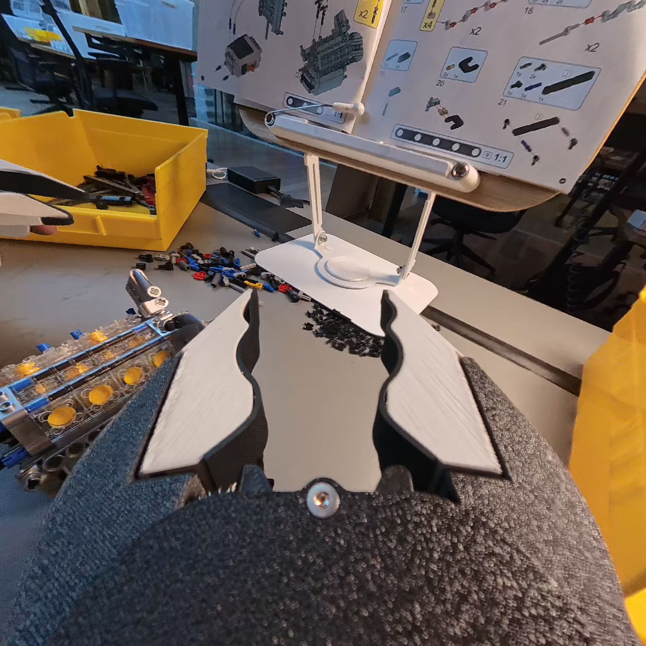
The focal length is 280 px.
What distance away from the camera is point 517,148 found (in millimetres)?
205

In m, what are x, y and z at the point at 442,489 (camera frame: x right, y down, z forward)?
(0.027, 0.037, 0.062)

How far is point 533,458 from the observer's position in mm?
63

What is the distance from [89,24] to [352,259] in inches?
166.87

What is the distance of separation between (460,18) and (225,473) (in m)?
0.32

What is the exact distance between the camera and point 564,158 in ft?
0.64

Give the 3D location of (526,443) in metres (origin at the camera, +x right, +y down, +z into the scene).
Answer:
(0.048, 0.029, 0.066)

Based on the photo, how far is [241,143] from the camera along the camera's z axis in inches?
168.32

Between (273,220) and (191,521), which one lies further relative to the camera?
(273,220)

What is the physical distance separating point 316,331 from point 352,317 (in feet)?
0.16

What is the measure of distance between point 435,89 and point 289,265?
23.5 cm

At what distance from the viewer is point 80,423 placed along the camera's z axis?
13.6 centimetres

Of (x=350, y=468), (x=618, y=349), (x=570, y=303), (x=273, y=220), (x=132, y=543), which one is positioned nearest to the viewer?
(x=132, y=543)

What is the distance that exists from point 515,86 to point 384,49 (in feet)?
0.35

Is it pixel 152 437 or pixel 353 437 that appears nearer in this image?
pixel 152 437

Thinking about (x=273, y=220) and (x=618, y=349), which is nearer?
(x=618, y=349)

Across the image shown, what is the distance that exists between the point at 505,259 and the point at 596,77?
105.48 inches

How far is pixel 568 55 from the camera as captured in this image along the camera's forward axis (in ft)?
0.61

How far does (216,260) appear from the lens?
0.36 metres

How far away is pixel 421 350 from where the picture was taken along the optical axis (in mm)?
95

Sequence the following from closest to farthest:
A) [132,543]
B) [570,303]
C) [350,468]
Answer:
[132,543]
[350,468]
[570,303]

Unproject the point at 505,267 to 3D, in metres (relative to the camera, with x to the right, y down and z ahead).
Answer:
(1.501, -0.456, 2.290)

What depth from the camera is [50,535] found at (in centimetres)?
5.1
